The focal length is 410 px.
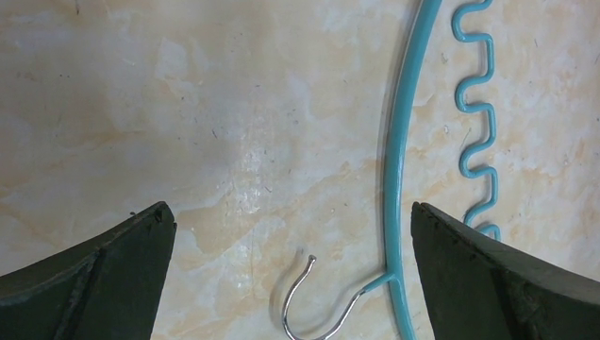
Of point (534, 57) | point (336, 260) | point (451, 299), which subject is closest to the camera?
point (451, 299)

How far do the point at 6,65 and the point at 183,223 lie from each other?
9.5 cm

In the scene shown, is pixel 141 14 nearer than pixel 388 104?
Yes

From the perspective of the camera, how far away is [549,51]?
0.325 m

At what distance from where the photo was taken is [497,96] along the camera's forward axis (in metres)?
0.299

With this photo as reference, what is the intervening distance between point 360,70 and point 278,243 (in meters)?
0.107

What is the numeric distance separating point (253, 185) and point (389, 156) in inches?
3.57

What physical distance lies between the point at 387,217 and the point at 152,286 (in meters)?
0.165

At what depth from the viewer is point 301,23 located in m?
0.206

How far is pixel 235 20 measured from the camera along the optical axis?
0.188 meters

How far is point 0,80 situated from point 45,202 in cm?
4.9

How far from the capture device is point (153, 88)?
6.83 inches

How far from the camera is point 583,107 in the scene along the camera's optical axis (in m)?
0.368

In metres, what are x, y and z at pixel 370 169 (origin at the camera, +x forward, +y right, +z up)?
(0.246, 0.042, 0.000)

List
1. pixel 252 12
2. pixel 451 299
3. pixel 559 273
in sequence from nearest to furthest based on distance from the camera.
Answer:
pixel 559 273 < pixel 451 299 < pixel 252 12

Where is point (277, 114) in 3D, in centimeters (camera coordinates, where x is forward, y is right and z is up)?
(20.7, -1.1, 2.8)

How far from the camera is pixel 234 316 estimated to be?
21.4cm

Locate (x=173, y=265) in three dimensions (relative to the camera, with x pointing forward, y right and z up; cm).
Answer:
(19.1, -6.0, -4.5)

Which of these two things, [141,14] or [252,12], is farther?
[252,12]

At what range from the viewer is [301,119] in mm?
215

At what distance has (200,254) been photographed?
0.650 feet

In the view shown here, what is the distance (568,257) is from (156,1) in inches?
16.67

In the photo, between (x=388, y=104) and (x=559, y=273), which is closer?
(x=559, y=273)
